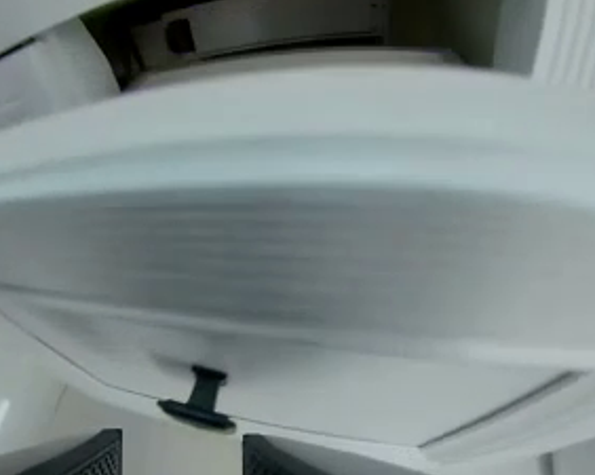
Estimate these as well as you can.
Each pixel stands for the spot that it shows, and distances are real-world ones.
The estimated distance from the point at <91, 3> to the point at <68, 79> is 2.3 in.
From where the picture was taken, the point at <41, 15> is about 5.3 in away.
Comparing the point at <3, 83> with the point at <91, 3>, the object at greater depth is the point at <3, 83>.
